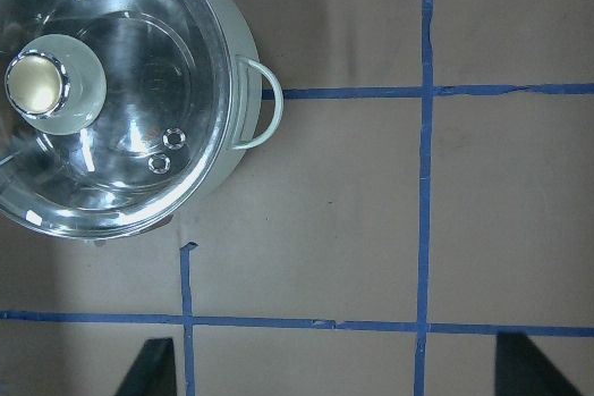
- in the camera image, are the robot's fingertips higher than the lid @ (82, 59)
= No.
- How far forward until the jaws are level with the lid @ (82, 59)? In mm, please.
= 216
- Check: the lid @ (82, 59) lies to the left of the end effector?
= Yes.
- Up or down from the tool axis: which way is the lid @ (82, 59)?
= up
